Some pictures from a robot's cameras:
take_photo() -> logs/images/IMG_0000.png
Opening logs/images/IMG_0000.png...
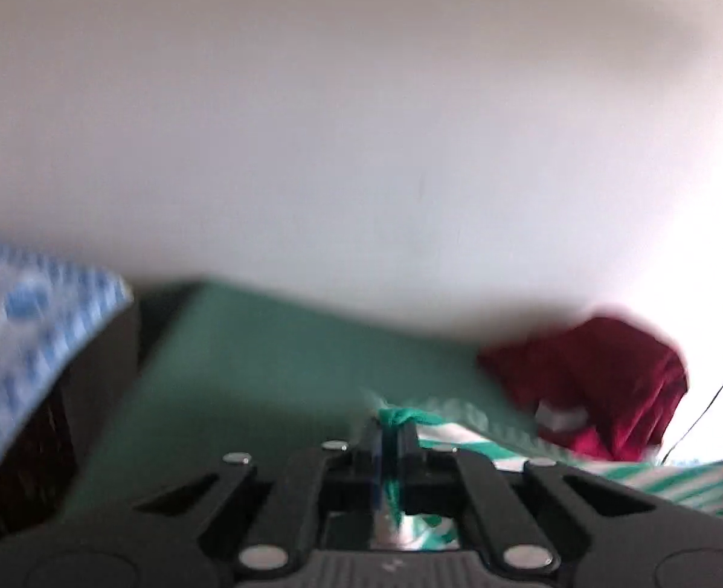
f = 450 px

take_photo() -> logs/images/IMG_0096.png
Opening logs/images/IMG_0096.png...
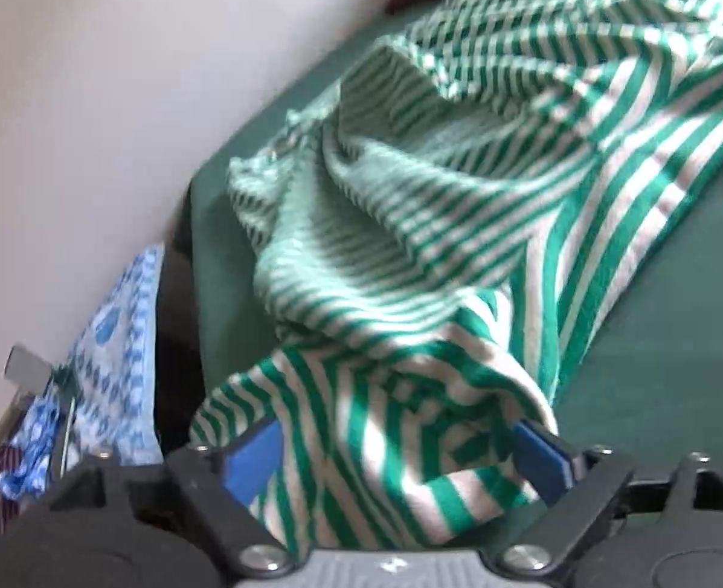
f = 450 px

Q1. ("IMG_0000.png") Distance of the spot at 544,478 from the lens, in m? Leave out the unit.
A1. 0.082

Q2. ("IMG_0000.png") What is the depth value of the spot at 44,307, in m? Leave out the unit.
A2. 0.480

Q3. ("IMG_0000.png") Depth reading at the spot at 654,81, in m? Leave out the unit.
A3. 0.475

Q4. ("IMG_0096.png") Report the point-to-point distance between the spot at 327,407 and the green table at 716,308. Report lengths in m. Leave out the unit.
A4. 0.201

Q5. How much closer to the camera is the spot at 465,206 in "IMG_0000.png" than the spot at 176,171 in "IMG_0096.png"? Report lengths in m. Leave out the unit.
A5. 0.116

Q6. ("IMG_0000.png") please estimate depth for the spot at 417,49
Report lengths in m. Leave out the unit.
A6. 0.480

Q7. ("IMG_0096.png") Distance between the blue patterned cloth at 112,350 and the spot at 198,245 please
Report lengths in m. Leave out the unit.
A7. 0.208

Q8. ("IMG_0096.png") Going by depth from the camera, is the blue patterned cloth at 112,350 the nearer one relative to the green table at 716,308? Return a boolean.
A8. false

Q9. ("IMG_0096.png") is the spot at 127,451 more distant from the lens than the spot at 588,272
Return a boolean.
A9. true

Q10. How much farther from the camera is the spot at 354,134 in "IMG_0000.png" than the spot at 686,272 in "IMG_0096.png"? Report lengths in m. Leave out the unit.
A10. 0.362

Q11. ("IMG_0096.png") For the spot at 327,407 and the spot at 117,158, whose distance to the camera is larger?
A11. spot at 117,158

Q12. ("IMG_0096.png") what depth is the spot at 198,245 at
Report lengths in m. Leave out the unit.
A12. 0.532

